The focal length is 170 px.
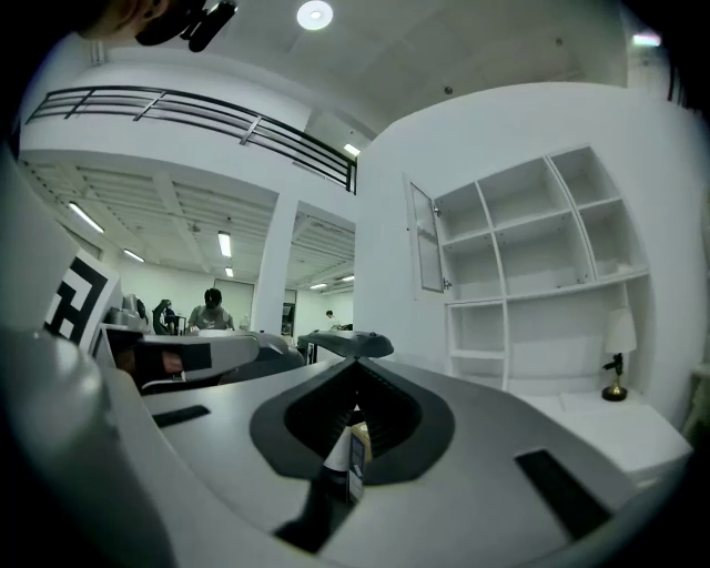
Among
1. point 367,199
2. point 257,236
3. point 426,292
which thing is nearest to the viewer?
point 426,292

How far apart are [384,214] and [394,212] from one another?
0.143m

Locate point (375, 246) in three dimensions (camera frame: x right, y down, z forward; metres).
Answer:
(0.188, -0.334, 1.743)

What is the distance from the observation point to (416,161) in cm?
144.7

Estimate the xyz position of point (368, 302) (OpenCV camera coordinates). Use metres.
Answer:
(0.114, 0.242, 1.692)

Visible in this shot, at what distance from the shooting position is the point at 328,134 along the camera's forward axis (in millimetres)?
4004

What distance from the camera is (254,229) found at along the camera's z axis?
2.656 metres

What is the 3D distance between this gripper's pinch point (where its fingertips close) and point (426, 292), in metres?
0.639

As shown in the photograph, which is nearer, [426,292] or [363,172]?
[426,292]

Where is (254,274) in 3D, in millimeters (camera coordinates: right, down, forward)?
(-3377, -129, 5010)

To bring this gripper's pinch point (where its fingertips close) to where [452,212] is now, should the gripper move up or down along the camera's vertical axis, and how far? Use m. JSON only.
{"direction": "up", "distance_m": 0.517}

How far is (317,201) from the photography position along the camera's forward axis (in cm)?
180.3

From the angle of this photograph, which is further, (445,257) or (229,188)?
(229,188)

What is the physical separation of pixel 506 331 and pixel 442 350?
531mm

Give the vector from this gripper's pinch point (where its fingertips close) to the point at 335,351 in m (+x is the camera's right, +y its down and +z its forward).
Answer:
(-0.121, 0.369, 0.819)

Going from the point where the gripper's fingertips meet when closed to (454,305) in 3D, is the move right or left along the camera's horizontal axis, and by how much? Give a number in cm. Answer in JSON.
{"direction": "right", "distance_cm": 49.5}

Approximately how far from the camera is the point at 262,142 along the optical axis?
5.577 feet

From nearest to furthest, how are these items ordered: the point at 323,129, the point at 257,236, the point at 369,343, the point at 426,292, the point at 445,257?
the point at 426,292 < the point at 445,257 < the point at 369,343 < the point at 257,236 < the point at 323,129

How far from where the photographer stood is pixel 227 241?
7.829 feet

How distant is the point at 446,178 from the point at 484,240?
75.2 cm

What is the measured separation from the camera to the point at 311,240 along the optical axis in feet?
10.115

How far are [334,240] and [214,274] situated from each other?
4834 millimetres

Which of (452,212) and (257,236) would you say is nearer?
(452,212)

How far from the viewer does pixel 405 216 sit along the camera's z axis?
1474 millimetres

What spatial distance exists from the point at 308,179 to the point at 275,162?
0.422 m

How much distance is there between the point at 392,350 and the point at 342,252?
287.0 cm

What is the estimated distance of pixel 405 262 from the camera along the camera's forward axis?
4.594 feet
